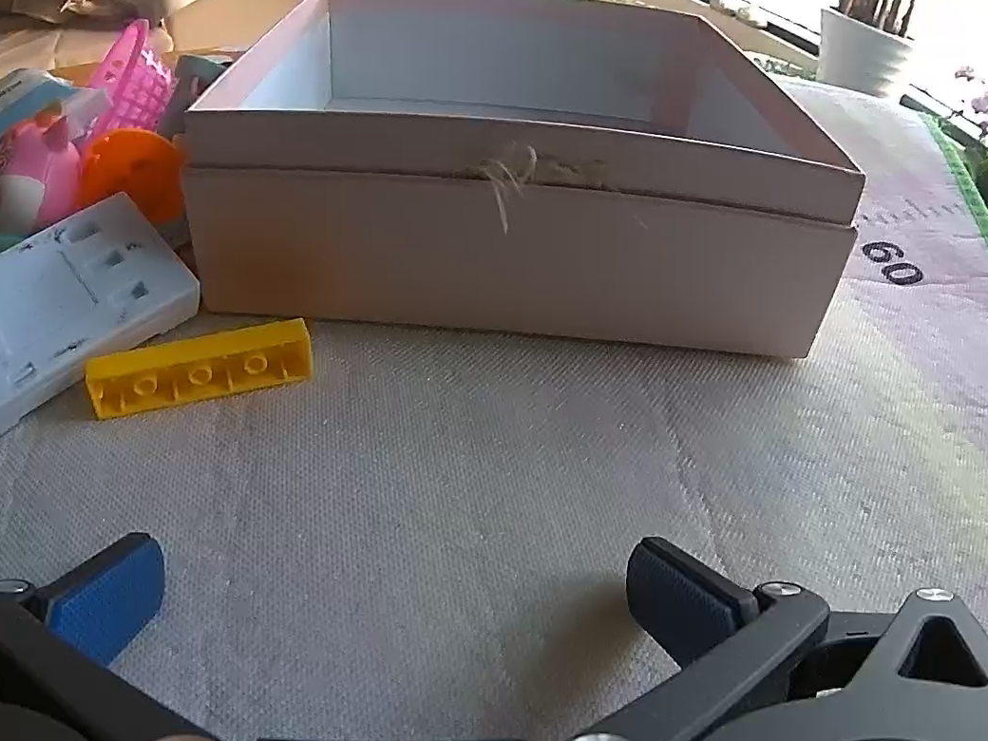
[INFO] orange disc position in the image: (127, 173)
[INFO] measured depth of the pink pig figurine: 203 mm
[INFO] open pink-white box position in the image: (518, 230)
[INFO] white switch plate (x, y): (63, 304)
